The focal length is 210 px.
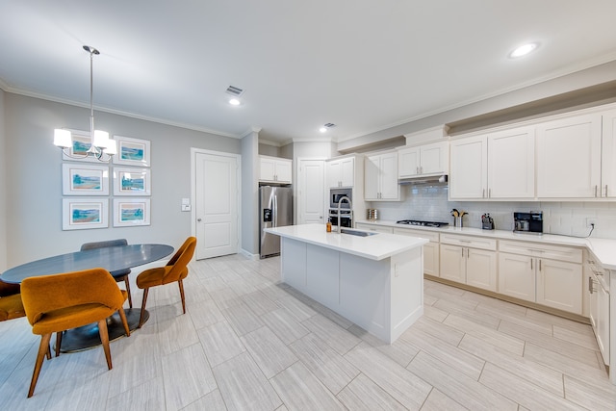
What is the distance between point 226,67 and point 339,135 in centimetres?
298

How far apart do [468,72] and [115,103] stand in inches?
194

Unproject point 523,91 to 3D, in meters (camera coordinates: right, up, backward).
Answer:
(2.73, 1.44, -2.66)

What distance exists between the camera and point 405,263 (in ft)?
6.89

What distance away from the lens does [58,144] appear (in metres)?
1.97

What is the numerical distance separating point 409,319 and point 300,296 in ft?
4.35

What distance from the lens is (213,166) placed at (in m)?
4.59

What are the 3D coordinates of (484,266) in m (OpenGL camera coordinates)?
(2.33, -0.80, -2.77)

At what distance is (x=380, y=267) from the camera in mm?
1963

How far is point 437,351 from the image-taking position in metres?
1.81

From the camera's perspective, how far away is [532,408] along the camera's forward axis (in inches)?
51.7

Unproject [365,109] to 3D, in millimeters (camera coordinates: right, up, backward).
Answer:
(950, 1597, -3479)

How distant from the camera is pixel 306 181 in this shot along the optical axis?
196 inches

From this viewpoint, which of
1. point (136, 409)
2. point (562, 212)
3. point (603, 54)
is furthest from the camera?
point (562, 212)

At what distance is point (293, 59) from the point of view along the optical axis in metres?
2.24

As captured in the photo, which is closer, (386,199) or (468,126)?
(468,126)

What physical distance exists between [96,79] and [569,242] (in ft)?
18.9

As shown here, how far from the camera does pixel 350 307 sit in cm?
225

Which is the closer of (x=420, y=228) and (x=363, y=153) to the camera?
(x=420, y=228)

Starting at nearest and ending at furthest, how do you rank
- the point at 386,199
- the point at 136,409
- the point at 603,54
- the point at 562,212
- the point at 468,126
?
1. the point at 136,409
2. the point at 603,54
3. the point at 562,212
4. the point at 468,126
5. the point at 386,199

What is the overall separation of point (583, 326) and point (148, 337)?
434 centimetres

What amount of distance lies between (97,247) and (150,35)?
8.08 ft
